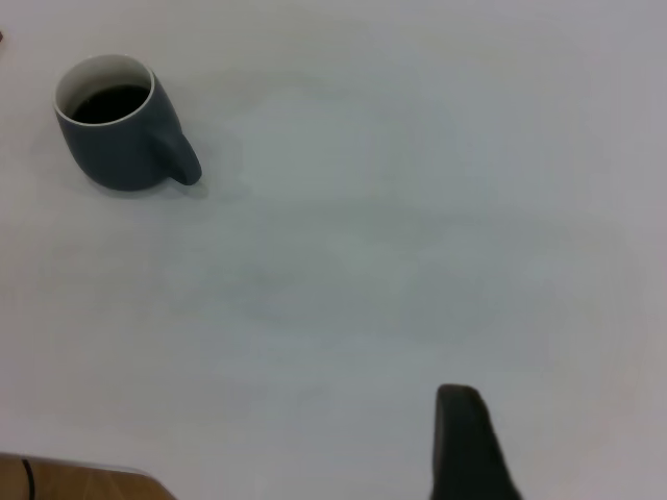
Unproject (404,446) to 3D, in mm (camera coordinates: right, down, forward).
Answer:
(56, 140, 465)

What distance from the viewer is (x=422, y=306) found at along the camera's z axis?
0.52m

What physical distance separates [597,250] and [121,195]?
0.42 metres

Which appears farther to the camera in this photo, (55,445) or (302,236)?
(302,236)

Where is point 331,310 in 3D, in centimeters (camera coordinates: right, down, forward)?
(0.3, 4.5, 51.4)

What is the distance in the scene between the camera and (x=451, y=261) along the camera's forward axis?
0.54 meters

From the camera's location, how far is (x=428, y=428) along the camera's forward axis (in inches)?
18.54

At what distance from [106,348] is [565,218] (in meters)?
0.40

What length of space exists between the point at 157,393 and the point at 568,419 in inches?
12.14

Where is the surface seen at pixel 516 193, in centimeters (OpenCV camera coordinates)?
(16.9, -5.6, 56.9)

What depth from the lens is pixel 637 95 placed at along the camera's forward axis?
24.58 inches

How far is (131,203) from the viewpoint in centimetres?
56.3

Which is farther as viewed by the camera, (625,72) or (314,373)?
(625,72)

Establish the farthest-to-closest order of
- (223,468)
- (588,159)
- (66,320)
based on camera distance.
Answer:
(588,159) > (66,320) > (223,468)

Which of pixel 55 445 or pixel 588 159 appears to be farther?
pixel 588 159

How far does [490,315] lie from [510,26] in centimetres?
33.2

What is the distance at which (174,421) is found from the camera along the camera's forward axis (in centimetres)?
47.3

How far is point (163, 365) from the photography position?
494 mm

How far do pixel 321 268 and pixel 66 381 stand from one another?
21.7cm

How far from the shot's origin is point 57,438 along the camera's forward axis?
0.47 m

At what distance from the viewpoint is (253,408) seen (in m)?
0.48

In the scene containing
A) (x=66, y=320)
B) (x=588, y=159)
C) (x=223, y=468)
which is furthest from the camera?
(x=588, y=159)

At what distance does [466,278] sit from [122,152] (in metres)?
0.30
